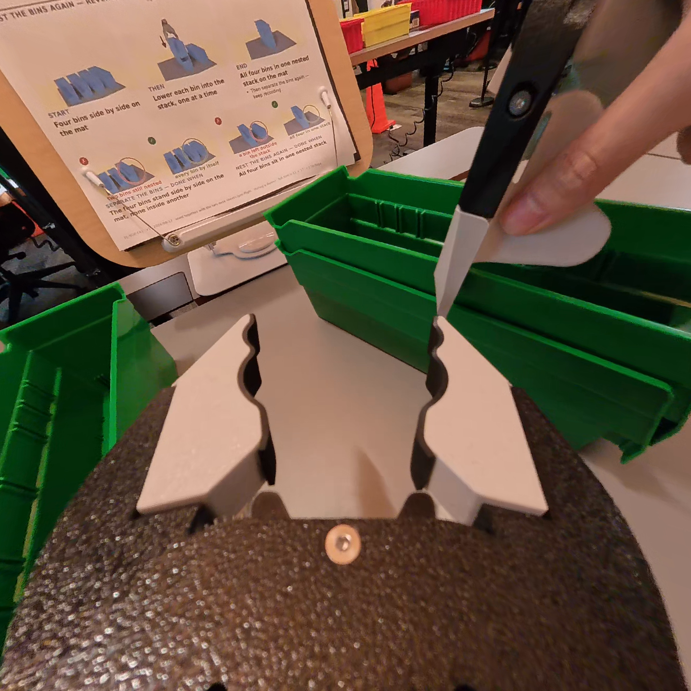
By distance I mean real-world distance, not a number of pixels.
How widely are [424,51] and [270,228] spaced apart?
5.963ft

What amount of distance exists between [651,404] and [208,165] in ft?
1.30

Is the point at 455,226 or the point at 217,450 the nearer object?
the point at 217,450

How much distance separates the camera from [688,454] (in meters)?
0.19

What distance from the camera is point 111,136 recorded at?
0.28 m

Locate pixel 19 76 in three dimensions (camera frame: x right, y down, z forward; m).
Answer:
(-0.276, -0.227, 0.245)

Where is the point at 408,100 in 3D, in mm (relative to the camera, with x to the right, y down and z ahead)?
(783, -3032, 3594)

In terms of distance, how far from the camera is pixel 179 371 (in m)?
0.33

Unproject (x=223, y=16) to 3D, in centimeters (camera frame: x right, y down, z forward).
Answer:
(-11.8, -31.9, 28.2)

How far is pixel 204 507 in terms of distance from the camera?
60mm

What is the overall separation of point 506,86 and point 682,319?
18.1cm

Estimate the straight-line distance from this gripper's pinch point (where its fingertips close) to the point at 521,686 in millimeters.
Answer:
131

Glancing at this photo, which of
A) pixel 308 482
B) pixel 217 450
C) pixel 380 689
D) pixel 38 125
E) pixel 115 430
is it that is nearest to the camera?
pixel 380 689

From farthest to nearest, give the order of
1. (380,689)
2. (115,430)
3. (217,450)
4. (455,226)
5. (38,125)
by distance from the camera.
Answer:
(38,125)
(115,430)
(455,226)
(217,450)
(380,689)

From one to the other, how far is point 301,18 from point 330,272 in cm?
29.1

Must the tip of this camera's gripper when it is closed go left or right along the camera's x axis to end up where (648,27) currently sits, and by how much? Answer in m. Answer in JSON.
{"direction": "right", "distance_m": 0.093}

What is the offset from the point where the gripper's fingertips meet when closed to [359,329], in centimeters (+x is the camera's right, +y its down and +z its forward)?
(1.4, -0.2, 13.8)

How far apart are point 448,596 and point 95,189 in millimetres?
397

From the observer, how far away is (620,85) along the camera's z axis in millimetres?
98

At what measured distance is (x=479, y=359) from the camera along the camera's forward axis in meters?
0.10

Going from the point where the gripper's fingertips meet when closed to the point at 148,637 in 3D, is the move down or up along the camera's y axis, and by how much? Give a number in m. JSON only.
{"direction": "down", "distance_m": 0.055}

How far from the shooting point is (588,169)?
97 millimetres

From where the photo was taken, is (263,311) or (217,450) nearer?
(217,450)

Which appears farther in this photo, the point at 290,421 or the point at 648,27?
the point at 290,421

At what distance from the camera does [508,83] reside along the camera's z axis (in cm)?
8.8

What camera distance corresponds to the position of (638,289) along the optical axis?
0.604 ft

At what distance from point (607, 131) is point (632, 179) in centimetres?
48.3
